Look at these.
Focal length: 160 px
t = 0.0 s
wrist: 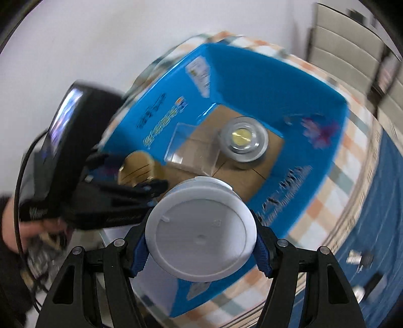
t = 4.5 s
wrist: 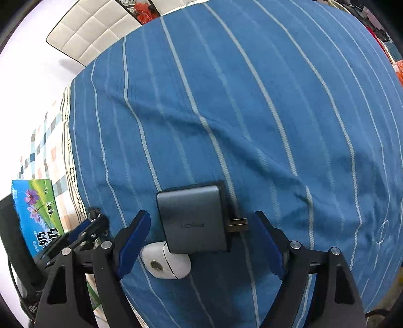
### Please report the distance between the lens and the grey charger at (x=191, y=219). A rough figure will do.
12cm

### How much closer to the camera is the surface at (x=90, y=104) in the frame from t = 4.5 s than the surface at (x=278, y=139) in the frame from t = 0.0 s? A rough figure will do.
5cm

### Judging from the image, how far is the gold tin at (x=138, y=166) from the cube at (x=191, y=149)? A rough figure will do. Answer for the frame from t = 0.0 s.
10cm

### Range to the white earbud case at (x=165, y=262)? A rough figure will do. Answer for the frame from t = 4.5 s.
13cm

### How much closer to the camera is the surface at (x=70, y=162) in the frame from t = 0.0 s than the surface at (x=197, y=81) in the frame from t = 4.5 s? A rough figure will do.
7cm

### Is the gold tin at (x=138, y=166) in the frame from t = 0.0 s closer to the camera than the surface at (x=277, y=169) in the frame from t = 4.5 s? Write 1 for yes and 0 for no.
0

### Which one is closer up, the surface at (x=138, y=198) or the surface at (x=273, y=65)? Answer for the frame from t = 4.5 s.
The surface at (x=273, y=65)

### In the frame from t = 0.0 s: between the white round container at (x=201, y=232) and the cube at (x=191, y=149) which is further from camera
The cube

